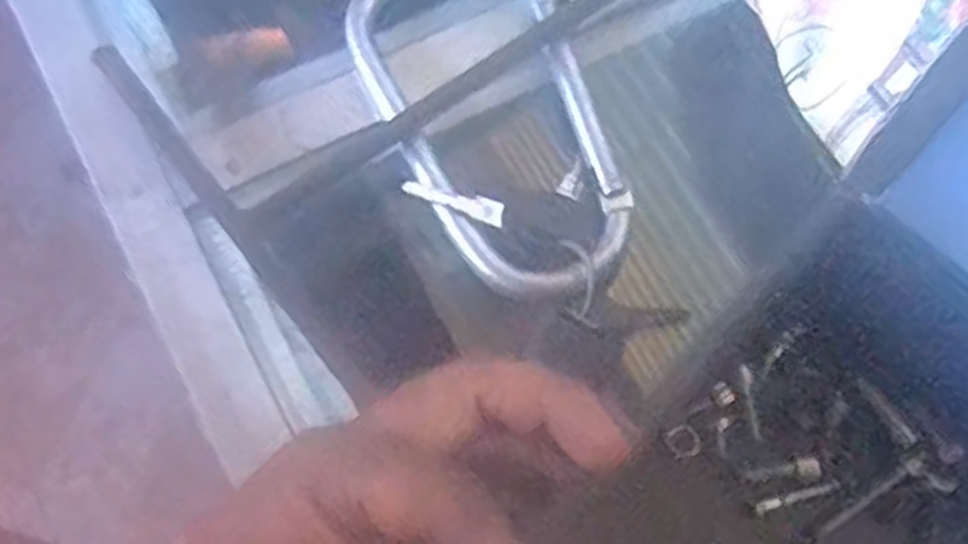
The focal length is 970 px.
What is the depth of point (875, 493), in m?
0.334
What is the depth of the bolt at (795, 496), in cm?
33.4
